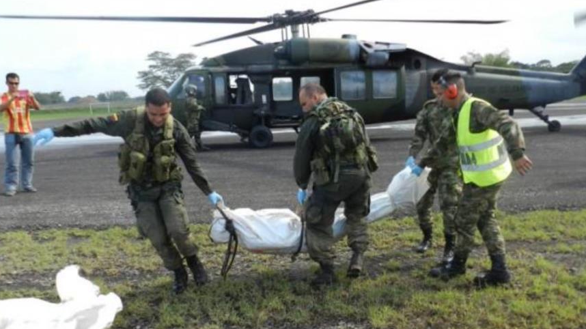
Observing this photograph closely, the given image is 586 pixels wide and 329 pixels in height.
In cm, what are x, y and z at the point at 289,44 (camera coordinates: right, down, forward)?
(-8, -303, 1441)

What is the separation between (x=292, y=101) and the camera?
50.7 feet

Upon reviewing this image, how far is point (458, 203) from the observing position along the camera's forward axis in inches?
198

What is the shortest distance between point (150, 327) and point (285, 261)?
1.79 metres

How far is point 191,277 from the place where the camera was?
541cm

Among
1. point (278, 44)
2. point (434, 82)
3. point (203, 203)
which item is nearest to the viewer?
point (434, 82)

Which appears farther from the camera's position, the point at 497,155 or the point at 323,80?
the point at 323,80

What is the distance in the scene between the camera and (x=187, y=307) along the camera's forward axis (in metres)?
4.62

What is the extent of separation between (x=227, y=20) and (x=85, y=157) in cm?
512

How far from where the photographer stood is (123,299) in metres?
4.88

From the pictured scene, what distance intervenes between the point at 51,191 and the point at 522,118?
67.7ft

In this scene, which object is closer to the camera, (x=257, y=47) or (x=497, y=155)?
(x=497, y=155)

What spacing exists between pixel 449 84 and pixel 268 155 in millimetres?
9037

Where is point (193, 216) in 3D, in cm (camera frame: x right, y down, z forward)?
(-134, 69, 772)

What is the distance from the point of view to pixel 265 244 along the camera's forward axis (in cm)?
505

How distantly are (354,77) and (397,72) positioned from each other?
48.7 inches

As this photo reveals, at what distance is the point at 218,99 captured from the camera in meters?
15.1

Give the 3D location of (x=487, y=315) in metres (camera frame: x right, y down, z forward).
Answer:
(1.43, 1.11, 4.22)

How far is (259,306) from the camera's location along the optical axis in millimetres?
4620

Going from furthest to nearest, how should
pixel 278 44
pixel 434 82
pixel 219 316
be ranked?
pixel 278 44 > pixel 434 82 > pixel 219 316

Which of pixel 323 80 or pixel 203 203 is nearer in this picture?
pixel 203 203

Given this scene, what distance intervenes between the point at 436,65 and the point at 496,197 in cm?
1153

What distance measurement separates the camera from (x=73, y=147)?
1764 cm
